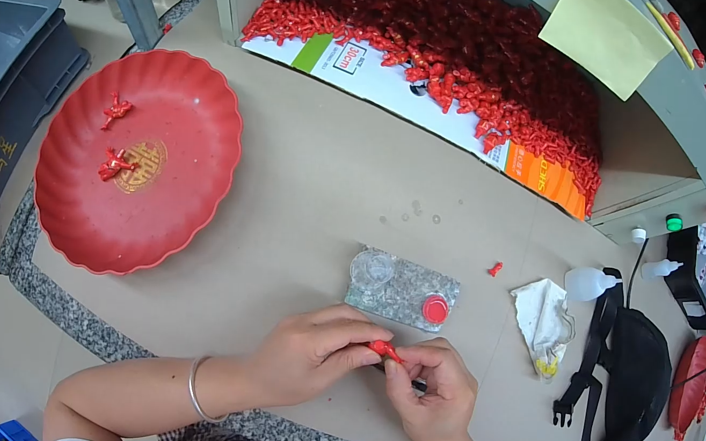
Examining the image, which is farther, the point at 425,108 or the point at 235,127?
the point at 425,108

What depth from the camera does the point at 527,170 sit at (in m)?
0.408

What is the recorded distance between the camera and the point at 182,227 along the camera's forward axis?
0.307 meters

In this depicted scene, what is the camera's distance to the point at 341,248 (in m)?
0.339

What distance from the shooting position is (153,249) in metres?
0.292

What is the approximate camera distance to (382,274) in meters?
0.324

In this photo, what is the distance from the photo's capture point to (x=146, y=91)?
0.329 metres

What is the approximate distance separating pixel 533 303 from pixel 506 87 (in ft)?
0.991

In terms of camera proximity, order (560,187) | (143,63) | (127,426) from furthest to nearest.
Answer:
(560,187) → (143,63) → (127,426)

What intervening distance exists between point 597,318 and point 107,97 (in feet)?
2.510

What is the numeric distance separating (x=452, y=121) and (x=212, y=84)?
0.945ft

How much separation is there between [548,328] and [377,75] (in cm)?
39.4

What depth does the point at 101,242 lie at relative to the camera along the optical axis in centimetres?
28.1

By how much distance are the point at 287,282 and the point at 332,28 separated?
0.323 m

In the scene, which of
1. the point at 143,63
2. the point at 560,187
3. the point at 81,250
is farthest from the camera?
the point at 560,187

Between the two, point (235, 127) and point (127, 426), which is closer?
point (127, 426)

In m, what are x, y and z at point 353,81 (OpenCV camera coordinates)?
(0.002, -0.167, 0.375)

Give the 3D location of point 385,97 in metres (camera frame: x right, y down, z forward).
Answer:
(0.040, -0.149, 0.380)

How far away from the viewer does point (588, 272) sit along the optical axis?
36.7 centimetres

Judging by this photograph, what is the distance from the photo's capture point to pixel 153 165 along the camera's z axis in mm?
315

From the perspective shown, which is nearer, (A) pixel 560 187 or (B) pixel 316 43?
(B) pixel 316 43

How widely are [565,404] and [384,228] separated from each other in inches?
14.37

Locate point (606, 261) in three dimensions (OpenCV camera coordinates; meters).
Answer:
(0.432, 0.064, 0.438)
